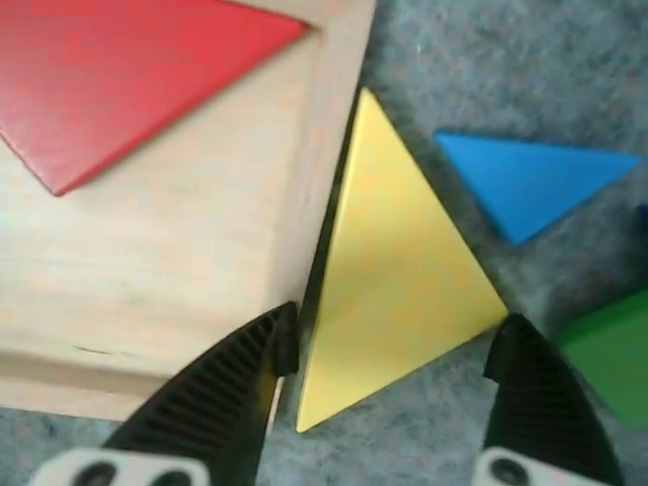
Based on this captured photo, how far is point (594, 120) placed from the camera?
112 mm

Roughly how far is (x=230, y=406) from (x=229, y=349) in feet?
0.052

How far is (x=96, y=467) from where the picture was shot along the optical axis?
71 millimetres

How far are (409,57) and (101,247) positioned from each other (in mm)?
91

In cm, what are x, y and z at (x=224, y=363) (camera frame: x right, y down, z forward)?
(-2.3, 2.5, 9.6)

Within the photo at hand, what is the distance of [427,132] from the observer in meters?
0.112

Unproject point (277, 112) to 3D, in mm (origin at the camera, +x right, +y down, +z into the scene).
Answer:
(-14, -31, 109)

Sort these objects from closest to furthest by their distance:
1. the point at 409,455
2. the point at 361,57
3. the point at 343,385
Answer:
the point at 361,57 → the point at 343,385 → the point at 409,455

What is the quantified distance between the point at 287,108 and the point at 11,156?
0.068 m

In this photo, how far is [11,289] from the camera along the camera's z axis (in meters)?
0.123

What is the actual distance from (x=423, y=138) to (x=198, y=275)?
0.068 metres

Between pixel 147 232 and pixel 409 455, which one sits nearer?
pixel 147 232

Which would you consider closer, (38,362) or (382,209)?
(382,209)

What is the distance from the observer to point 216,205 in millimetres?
115

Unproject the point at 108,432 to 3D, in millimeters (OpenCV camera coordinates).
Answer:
(-69, 58, 140)

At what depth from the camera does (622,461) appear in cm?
14.6

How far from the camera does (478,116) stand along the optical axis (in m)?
0.111

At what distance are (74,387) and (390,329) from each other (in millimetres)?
94

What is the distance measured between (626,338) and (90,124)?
141 millimetres

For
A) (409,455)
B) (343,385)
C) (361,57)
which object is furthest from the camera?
(409,455)

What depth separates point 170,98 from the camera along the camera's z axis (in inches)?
4.03

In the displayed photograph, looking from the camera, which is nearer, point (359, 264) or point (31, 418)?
point (359, 264)

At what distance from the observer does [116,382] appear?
0.438ft
